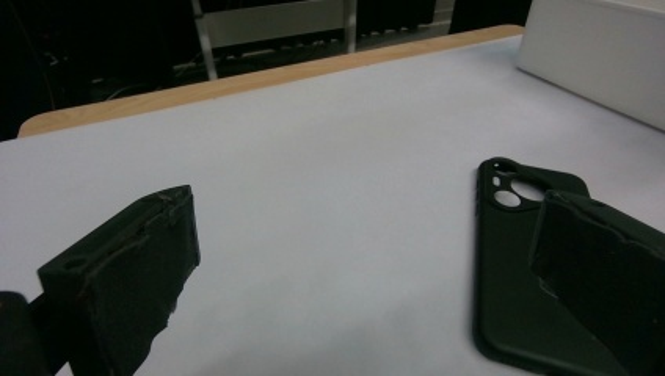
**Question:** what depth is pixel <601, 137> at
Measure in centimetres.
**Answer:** Pixel <601, 137> sits about 32.0 cm away.

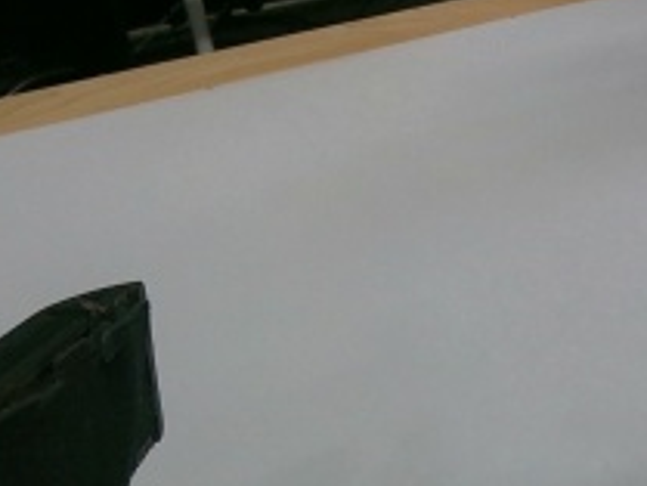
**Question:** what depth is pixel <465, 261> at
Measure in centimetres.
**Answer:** Pixel <465, 261> sits about 25.5 cm away.

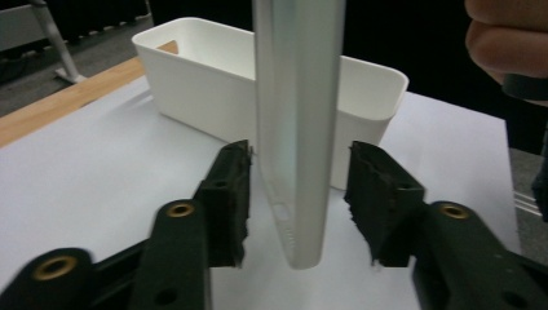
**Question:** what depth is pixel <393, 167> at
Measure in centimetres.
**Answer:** Pixel <393, 167> sits about 8.4 cm away.

